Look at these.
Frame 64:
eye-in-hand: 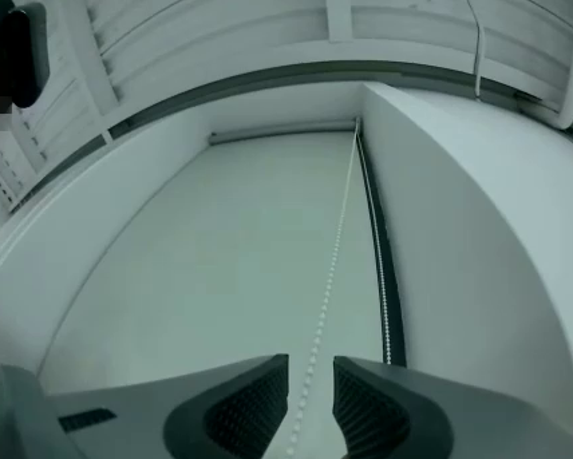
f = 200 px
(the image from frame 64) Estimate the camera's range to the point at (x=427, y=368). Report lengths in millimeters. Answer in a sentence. It's roughly 169 mm from the lens.
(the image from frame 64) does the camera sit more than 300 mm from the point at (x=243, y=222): yes
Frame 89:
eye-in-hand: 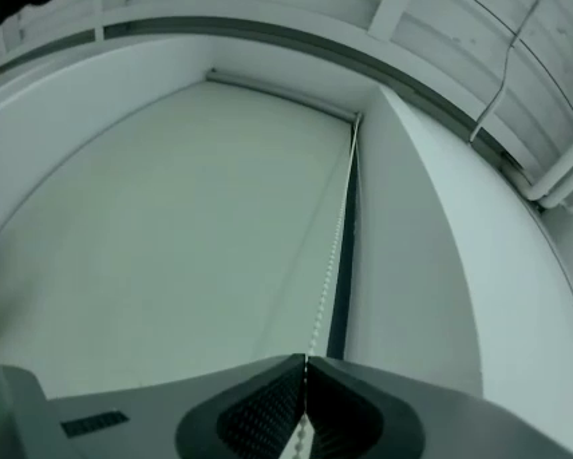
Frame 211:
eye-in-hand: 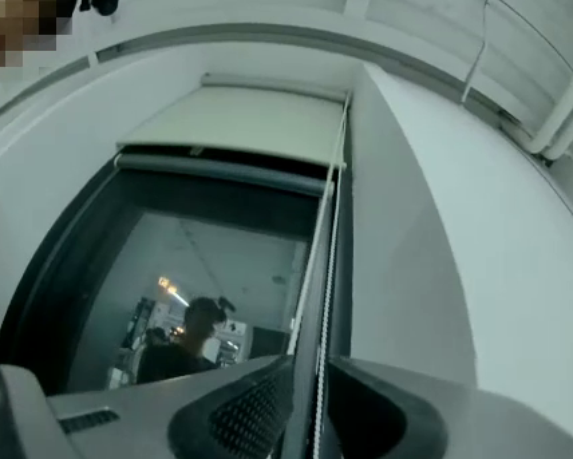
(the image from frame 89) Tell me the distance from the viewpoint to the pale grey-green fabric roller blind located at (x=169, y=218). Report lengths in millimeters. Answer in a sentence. It's roughly 355 mm from the lens.
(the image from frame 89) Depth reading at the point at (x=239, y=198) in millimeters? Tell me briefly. Close to 422 mm.
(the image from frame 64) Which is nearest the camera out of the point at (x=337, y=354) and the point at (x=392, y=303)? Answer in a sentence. The point at (x=337, y=354) is nearer the lens.
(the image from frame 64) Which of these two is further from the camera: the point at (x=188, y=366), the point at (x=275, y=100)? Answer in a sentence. My answer is the point at (x=275, y=100).
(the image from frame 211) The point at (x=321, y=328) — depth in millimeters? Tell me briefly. Roughly 302 mm.
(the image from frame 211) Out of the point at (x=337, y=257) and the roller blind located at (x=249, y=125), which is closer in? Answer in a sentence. It's the point at (x=337, y=257).
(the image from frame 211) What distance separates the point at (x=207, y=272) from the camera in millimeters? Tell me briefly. About 365 mm.
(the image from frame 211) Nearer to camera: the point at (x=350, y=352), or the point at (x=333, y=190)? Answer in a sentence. That's the point at (x=350, y=352).
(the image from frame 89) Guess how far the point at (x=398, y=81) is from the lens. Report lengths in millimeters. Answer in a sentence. It's roughly 906 mm from the lens.
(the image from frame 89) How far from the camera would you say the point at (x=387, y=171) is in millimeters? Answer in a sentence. The camera is 389 mm from the point at (x=387, y=171).
